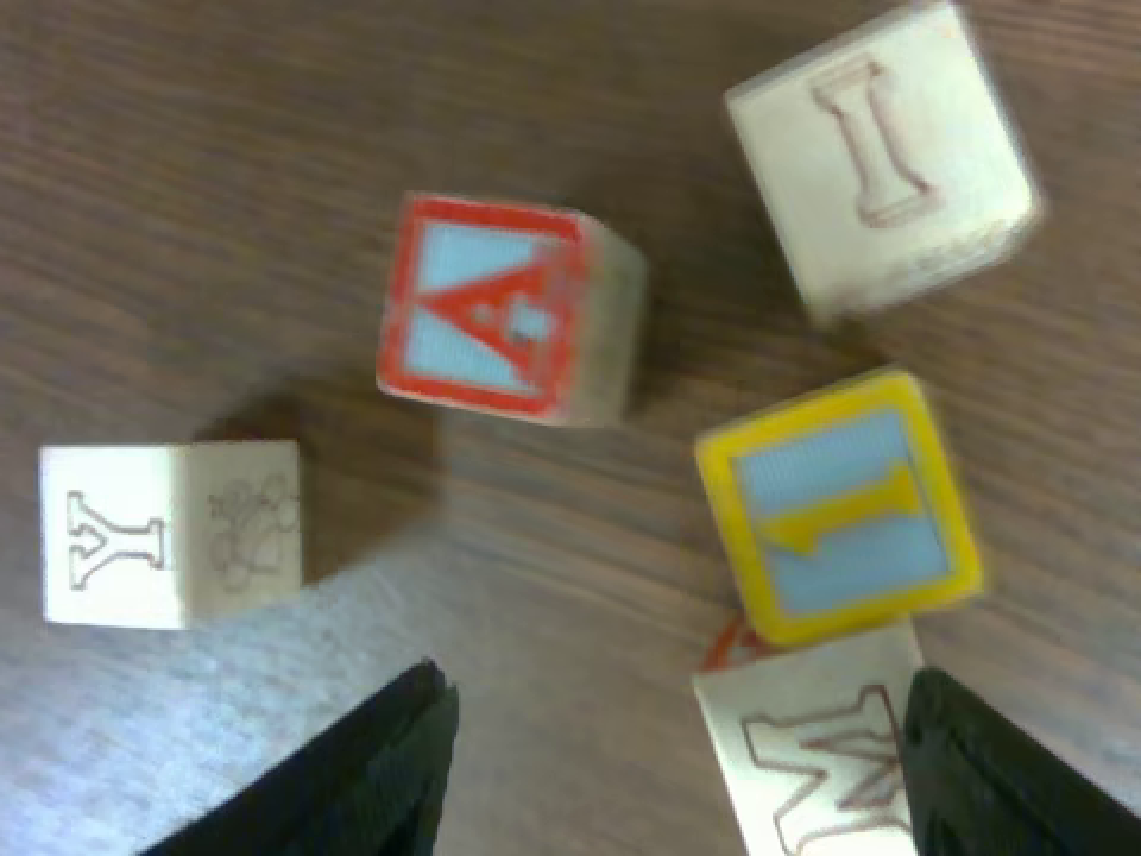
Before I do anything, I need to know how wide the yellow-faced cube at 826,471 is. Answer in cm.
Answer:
3.0 cm
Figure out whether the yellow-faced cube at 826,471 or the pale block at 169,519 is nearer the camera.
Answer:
The yellow-faced cube
